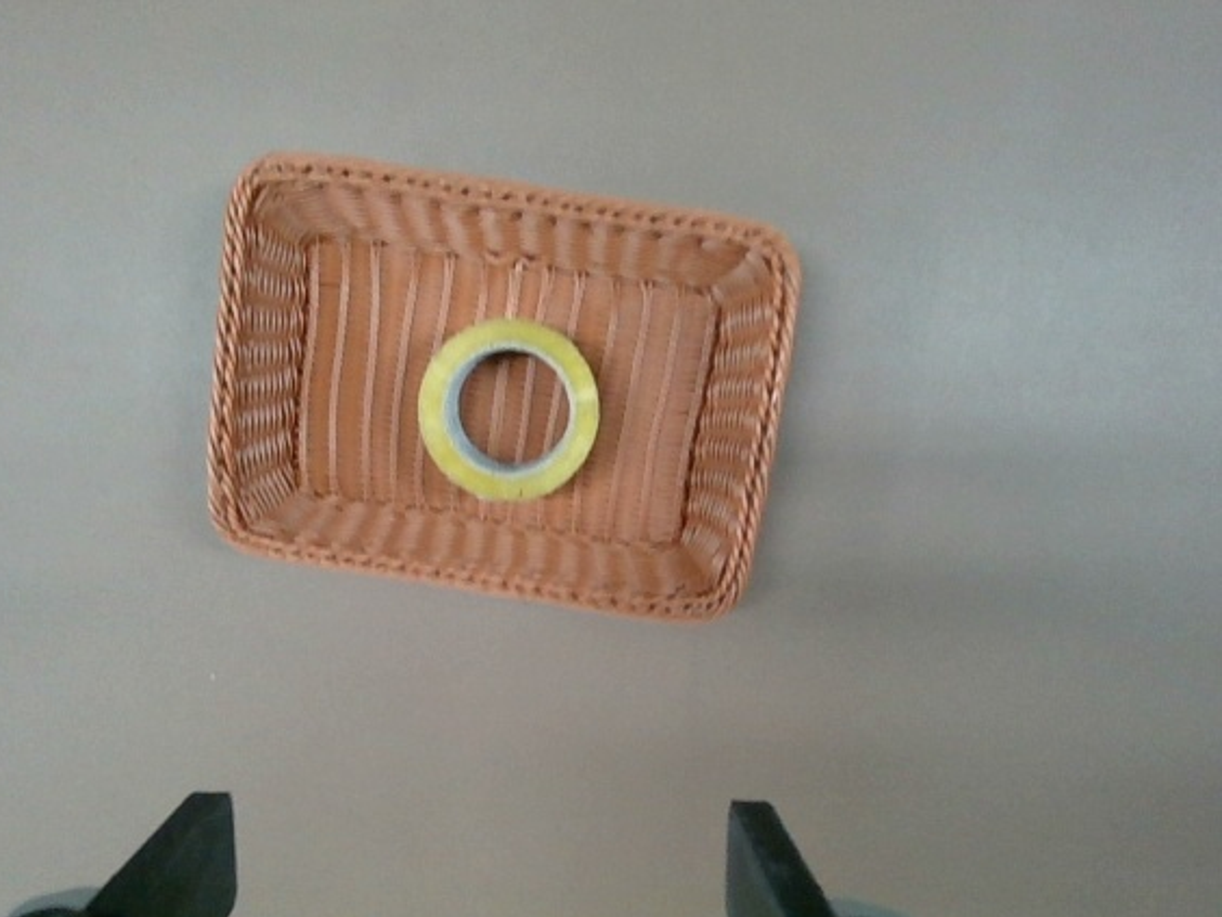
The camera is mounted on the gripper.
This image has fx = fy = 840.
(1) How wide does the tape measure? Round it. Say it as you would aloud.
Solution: eleven centimetres
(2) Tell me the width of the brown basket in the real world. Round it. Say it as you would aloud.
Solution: thirty-four centimetres
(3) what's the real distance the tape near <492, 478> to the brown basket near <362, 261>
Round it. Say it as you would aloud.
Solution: seventeen centimetres
